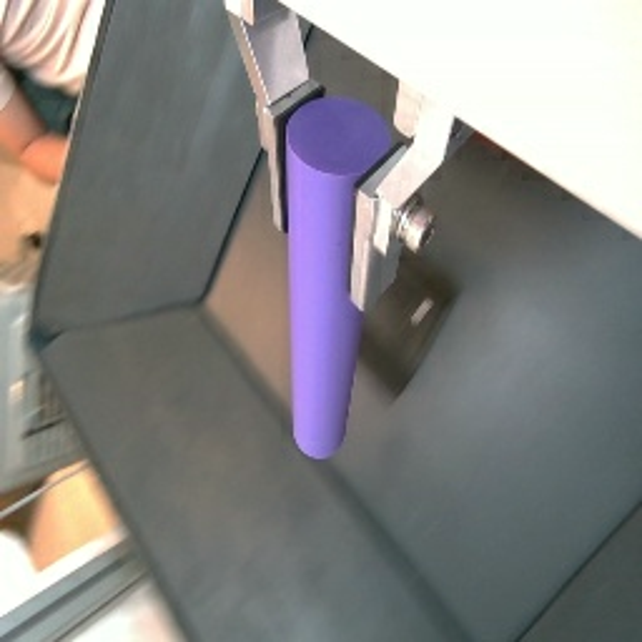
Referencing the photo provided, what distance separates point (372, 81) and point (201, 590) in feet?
1.55

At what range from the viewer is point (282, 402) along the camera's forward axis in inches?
20.70

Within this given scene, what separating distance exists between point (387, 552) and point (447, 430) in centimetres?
13.2

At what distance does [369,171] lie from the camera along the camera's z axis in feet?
0.38

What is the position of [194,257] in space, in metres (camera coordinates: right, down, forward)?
(-0.169, -0.068, 0.554)

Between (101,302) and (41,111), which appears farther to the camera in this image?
(41,111)

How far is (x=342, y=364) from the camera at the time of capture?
0.17 meters

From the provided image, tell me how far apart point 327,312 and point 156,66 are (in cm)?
43.4

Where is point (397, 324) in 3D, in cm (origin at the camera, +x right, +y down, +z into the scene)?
(9.3, 0.3, 43.7)

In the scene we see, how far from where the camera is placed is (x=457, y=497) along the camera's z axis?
1.381ft

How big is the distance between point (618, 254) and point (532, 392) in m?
0.12

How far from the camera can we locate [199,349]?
1.825 ft

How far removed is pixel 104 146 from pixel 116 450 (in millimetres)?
288

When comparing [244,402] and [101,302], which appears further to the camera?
[101,302]

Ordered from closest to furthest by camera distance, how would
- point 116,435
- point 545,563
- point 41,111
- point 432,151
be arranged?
point 432,151, point 545,563, point 116,435, point 41,111

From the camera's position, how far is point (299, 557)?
0.45 meters

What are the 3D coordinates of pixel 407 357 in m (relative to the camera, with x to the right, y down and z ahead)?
(0.104, 0.030, 0.433)

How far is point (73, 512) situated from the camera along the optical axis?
191.5 cm

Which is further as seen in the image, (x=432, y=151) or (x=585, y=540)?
(x=585, y=540)

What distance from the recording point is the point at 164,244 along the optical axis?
21.35 inches

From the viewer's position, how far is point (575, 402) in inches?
14.35

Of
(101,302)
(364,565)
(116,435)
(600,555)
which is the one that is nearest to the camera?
(600,555)

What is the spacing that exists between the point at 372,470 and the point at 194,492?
0.22 metres
